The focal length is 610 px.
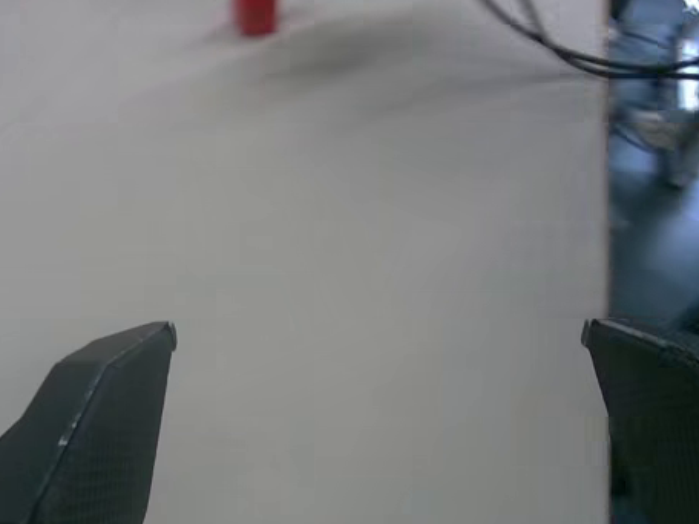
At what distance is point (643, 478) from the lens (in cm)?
8.4

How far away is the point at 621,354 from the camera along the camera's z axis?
93mm

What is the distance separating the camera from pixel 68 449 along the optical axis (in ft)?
0.20

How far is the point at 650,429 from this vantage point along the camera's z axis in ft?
0.27

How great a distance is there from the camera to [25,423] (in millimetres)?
63

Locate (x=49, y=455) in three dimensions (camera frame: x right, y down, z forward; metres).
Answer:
(-0.030, 0.020, 0.058)

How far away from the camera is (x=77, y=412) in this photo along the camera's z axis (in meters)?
0.06

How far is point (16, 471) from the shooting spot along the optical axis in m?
0.06

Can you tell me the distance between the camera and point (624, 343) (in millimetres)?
92

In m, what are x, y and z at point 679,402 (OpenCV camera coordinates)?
(0.042, 0.018, 0.077)

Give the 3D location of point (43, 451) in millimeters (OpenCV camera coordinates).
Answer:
(-31, 20, 59)

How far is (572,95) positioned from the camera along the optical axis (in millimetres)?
435
